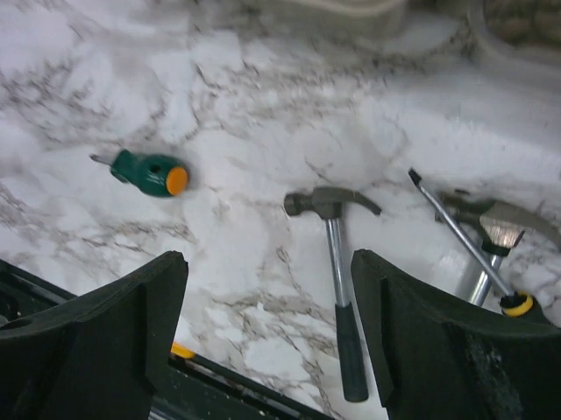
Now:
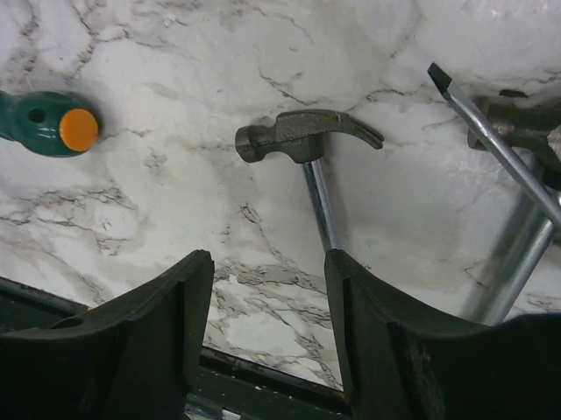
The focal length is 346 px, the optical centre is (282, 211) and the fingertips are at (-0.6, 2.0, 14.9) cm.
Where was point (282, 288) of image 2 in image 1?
[298, 317]
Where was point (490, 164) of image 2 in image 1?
[449, 235]
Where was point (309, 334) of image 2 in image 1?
[314, 360]
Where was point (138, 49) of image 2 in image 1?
[227, 136]
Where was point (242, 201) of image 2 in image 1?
[279, 244]
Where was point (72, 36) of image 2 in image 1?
[184, 122]
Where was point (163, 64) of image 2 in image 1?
[242, 147]
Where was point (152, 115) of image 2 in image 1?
[226, 177]
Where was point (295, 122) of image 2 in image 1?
[325, 193]
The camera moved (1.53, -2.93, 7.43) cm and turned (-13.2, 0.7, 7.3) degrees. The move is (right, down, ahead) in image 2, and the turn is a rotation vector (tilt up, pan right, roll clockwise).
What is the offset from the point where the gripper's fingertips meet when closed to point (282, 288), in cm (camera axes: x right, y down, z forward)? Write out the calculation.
Match in image 1: (298, 317)
Lens distortion: small
With the camera's turn undone = (298, 317) rotated by (13.2, -0.7, -7.3) degrees = (301, 232)
Shift in y = 232 - 288 = -56 px
Pixels from centre = 232 - 211 = 21 px
Depth = (focal length · move down - pixels from centre · move ahead) / shift = (346 · (-2.93) - 21 · 7.43) / (-56) = (-1013.78 - 156.03) / (-56) = -1169.81 / (-56) = 20.9 cm
Right of the camera = (x - centre x) · depth / focal length = (282 - 282) · 20.9 / 346 = 0.0 cm
Down from the camera = (y - centre y) · depth / focal length = (288 - 211) · 20.9 / 346 = 4.7 cm
From the fingertips = (right, down, depth) - fingertips = (0.0, 4.7, 20.9) - (-0.6, 2.0, 14.9) = (0.6, 2.7, 6.0) cm
Between the fingers? no
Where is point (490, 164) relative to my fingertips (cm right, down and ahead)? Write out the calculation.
Match in image 1: (449, 235)
Lens distortion: small
With the camera's turn undone = (449, 235) rotated by (13.2, -0.7, -7.3) degrees = (443, 133)
Shift in x = 443 - 490 = -47 px
Pixels from centre = 443 - 282 = 161 px
Depth = (focal length · move right - pixels from centre · move ahead) / shift = (346 · 1.53 - 161 · 7.43) / (-47) = (529.38 - 1196.23) / (-47) = -666.85 / (-47) = 14.2 cm
Right of the camera = (x - centre x) · depth / focal length = (490 - 282) · 14.2 / 346 = 8.5 cm
Down from the camera = (y - centre y) · depth / focal length = (164 - 211) · 14.2 / 346 = -1.9 cm
From the fingertips = (right, down, depth) - fingertips = (8.5, -1.9, 14.2) - (-0.6, 2.0, 14.9) = (9.1, -3.9, -0.7) cm
Between the fingers? no
